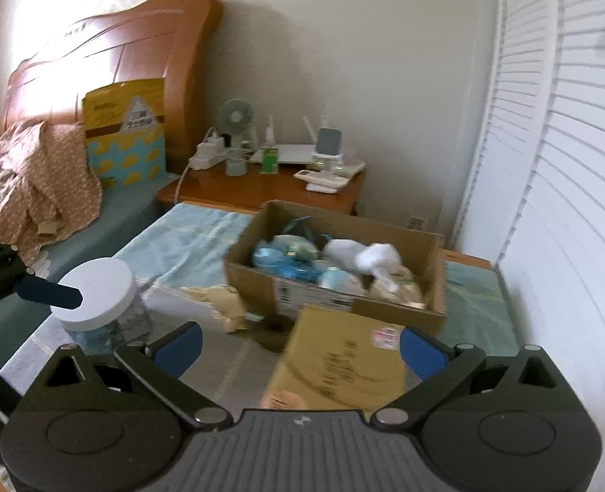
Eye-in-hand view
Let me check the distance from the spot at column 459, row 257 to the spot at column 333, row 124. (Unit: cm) 64.7 centimeters
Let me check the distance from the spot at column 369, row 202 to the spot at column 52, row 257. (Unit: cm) 95.7 centimeters
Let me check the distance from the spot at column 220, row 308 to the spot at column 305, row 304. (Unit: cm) 8.7 centimeters
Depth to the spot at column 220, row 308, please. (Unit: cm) 29.5 centimeters
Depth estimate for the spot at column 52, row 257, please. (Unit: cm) 53.1 centimeters
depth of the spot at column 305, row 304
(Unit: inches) 10.7 inches
